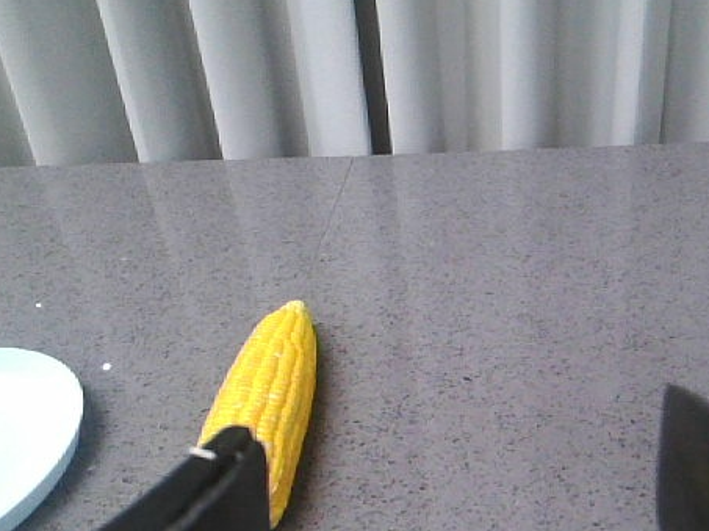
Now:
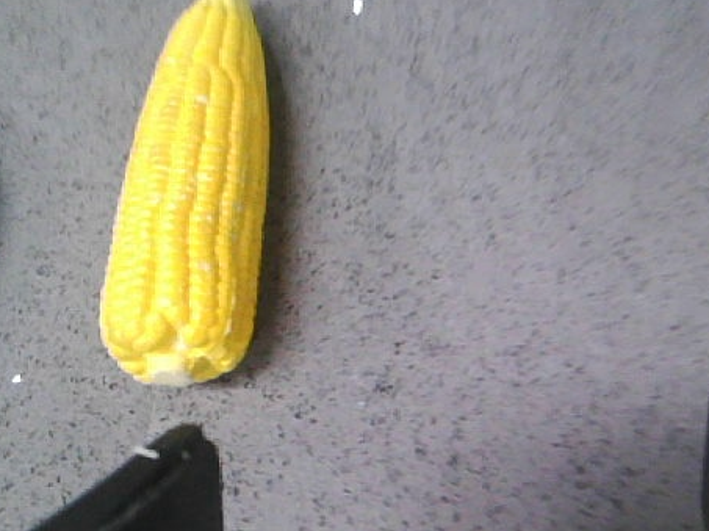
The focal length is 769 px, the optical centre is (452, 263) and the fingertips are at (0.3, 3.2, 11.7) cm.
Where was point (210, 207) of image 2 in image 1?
[274, 413]
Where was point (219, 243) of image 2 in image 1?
[277, 435]
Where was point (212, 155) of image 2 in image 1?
[280, 385]
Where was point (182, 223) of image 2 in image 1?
[255, 418]
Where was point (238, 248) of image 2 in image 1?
[288, 443]
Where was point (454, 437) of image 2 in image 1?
out of view
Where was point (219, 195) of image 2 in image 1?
[281, 408]
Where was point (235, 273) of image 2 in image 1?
[284, 456]
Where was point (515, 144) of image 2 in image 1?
[486, 409]
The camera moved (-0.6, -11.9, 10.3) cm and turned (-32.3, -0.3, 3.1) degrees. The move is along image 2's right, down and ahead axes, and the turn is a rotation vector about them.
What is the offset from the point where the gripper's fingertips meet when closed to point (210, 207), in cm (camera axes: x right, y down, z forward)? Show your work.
Match in image 1: (274, 413)
Lens distortion: small
Corrected for the turn = (274, 413) rotated by (32.3, 0.3, -3.1) degrees = (266, -26)
Disparity in y = -26 - 207 = -233 px
Pixels from centre = -26 - 263 = -289 px
Depth = (focal length * move down - pixels from centre * move ahead) / disparity = (769 * (-11.9) - (-289) * 10.3) / (-233) = (-9151.1 - (-2976.7)) / (-233) = -6174.4 / (-233) = 26.5 cm
Right of the camera = (x - centre x) * depth / focal length = (210 - 452) * 26.5 / 769 = -8.3 cm
Down from the camera = (y - centre y) * depth / focal length = (207 - 263) * 26.5 / 769 = -1.9 cm
From the fingertips = (right, down, depth) - fingertips = (-8.3, -1.9, 26.5) - (0.3, 3.2, 11.7) = (-8.6, -5.1, 14.8) cm
Between the fingers? no
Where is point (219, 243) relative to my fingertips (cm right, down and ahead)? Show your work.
Match in image 1: (277, 435)
Lens distortion: small
Corrected for the turn = (277, 435) rotated by (32.3, 0.3, -3.1) degrees = (273, -2)
Disparity in y = -2 - 243 = -245 px
Pixels from centre = -2 - 263 = -265 px
Depth = (focal length * move down - pixels from centre * move ahead) / disparity = (769 * (-11.9) - (-265) * 10.3) / (-245) = (-9151.1 - (-2729.5)) / (-245) = -6421.6 / (-245) = 26.2 cm
Right of the camera = (x - centre x) * depth / focal length = (219 - 452) * 26.2 / 769 = -7.9 cm
Down from the camera = (y - centre y) * depth / focal length = (243 - 263) * 26.2 / 769 = -0.7 cm
From the fingertips = (right, down, depth) - fingertips = (-7.9, -0.7, 26.2) - (0.3, 3.2, 11.7) = (-8.2, -3.9, 14.5) cm
Between the fingers? no
